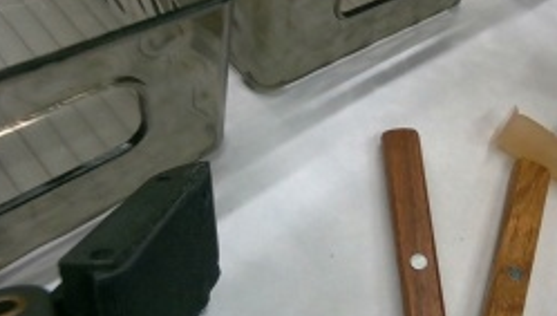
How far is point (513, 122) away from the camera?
0.21 m

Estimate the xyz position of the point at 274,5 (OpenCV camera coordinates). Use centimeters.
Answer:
(-0.1, -5.5, 17.9)

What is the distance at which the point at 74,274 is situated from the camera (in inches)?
2.69

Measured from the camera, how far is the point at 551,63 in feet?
0.85

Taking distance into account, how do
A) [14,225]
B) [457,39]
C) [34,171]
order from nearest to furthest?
[14,225] < [34,171] < [457,39]

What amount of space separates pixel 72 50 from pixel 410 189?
0.12 meters

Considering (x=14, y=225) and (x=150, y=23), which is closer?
(x=150, y=23)

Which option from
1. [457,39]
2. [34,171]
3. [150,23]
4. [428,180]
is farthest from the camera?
[457,39]

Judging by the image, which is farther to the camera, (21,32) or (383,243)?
(21,32)

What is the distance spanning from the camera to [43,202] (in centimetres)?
15.1

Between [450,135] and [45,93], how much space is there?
6.51 inches

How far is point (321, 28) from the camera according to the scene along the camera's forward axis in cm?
20.2

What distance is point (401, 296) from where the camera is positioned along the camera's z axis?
0.565 feet

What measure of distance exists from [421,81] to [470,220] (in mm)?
78

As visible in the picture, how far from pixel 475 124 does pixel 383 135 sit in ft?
0.18

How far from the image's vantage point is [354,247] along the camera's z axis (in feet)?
0.59

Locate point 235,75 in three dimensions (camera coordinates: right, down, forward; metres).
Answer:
(-0.018, -0.037, 0.222)

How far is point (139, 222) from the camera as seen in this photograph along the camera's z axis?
3.08 inches

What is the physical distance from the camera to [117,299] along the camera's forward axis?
6.7 cm

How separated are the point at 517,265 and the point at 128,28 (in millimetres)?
152

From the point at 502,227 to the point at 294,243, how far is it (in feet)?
0.28

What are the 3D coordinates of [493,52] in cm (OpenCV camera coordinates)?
(12.0, -5.9, 25.7)

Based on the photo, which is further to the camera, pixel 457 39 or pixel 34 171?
pixel 457 39
